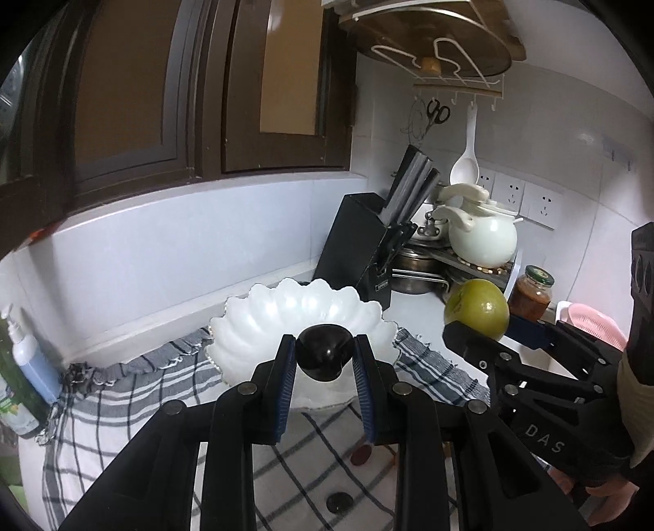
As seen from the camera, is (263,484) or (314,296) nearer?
(263,484)

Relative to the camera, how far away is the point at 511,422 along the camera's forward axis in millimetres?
67

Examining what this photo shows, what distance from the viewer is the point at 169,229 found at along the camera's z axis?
1.104 ft

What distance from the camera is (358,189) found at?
605mm

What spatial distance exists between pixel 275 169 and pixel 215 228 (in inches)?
7.83

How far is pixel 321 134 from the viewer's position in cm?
54.5

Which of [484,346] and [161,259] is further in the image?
[161,259]

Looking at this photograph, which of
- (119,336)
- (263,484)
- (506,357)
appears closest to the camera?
(506,357)

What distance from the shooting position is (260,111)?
16.20 inches

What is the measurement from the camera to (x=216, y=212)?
15.10 inches

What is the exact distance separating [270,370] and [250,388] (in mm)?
15

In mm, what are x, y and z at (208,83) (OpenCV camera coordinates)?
(-207, -349, 316)

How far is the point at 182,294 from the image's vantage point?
15.63 inches

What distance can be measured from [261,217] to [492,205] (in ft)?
1.517

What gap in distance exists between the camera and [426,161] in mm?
325

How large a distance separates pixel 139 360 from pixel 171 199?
0.271m

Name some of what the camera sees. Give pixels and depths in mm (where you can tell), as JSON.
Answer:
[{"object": "white scalloped bowl", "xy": [262, 319], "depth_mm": 435}, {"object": "white ceramic kettle", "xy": [482, 241], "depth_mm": 405}, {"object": "pink basket", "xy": [593, 327]}, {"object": "sauce jar", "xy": [531, 294], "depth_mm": 406}, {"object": "black knife block", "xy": [360, 245], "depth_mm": 434}, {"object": "checked cloth", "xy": [123, 392], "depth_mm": 268}]

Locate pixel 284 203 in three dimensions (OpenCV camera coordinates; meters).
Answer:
(-0.077, -0.145, 0.475)
